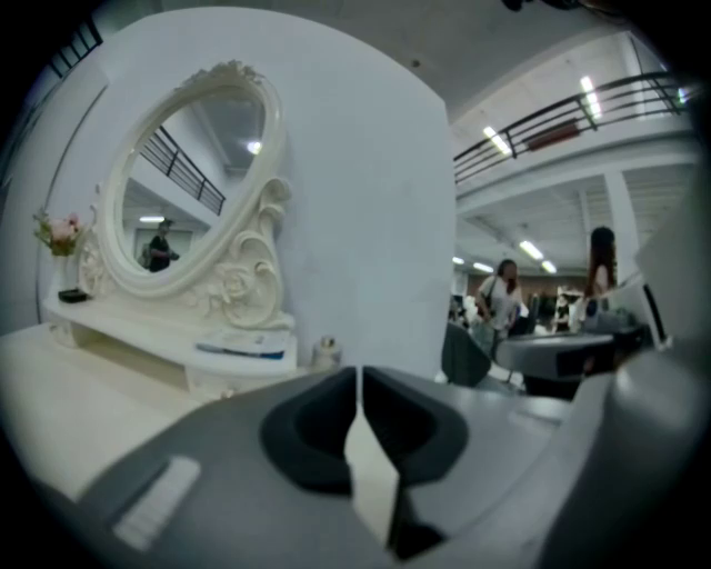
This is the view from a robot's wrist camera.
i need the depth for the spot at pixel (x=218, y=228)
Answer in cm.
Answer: 26.0 centimetres from the camera.
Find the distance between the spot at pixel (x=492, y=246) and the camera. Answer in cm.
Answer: It's about 353.9 centimetres away.
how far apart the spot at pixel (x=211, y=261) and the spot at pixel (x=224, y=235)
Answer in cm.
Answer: roughly 5.9 centimetres
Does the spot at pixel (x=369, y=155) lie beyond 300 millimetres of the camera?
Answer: Yes
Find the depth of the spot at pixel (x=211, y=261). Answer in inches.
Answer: 10.5 inches or so.
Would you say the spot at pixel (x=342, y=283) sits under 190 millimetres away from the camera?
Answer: No
